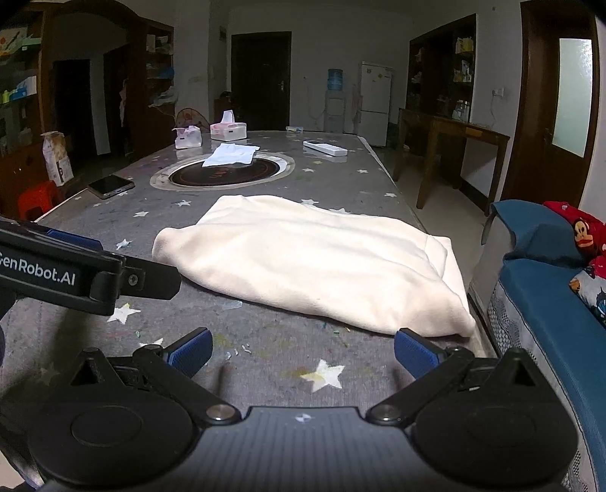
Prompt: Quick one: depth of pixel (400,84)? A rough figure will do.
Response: 154 inches

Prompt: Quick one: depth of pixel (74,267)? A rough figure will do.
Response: 3 inches

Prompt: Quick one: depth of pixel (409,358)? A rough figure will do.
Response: 4 inches

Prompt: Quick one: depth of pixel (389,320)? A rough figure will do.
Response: 7 inches

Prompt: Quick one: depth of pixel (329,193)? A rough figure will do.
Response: 17 inches

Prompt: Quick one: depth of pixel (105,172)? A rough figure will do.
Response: 123 inches

